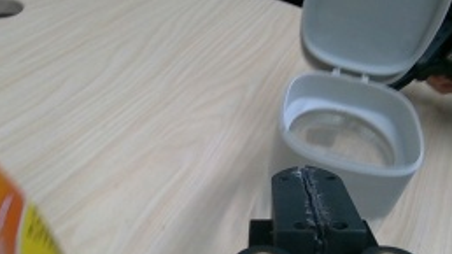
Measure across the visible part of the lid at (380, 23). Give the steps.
Actual span ≈ 7.5 cm
Edge pixels: (302, 23), (440, 23)
Span in the image = 440 - 302 = 138 px
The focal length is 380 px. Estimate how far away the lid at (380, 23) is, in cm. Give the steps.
Depth = focal length × actual span / span in the image = 380 × 7.5 / 138 = 20.7 cm
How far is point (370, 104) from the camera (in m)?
0.23
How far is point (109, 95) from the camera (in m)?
0.34
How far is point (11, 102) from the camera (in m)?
0.31
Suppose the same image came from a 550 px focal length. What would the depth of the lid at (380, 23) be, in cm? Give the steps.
Depth = focal length × actual span / span in the image = 550 × 7.5 / 138 = 29.9 cm
